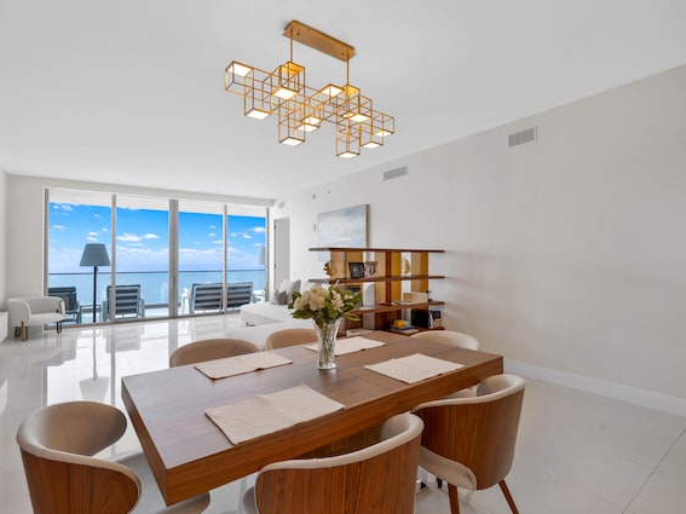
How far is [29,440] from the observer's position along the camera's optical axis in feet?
3.59

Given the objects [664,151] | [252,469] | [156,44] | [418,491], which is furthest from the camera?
[664,151]

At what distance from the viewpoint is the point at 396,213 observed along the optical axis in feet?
18.6

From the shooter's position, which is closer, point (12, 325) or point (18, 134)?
point (18, 134)

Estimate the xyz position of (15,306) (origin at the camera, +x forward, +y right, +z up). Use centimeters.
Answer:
(560, -508, -77)

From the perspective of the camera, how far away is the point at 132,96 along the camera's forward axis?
338 cm

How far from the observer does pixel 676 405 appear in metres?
3.15

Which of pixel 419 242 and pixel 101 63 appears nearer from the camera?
pixel 101 63

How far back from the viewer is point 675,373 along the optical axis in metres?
3.16

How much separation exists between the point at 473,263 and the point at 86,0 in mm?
4269

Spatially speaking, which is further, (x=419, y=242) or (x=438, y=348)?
(x=419, y=242)

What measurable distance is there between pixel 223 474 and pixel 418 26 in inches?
107

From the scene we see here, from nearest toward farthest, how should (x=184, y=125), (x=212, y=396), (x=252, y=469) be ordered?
(x=252, y=469) < (x=212, y=396) < (x=184, y=125)

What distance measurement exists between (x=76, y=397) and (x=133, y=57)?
3032mm

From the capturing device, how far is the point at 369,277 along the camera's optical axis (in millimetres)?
4105

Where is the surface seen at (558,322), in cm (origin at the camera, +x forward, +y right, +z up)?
(388, 220, -67)

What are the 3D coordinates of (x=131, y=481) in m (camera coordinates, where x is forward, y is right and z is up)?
(1.13, -0.65, -0.70)

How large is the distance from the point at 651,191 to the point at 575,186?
1.97ft

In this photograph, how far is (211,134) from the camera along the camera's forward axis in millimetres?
4432

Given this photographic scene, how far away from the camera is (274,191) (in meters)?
8.12

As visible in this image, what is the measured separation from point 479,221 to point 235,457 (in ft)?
13.4

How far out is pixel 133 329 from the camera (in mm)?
6655

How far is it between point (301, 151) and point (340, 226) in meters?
1.87
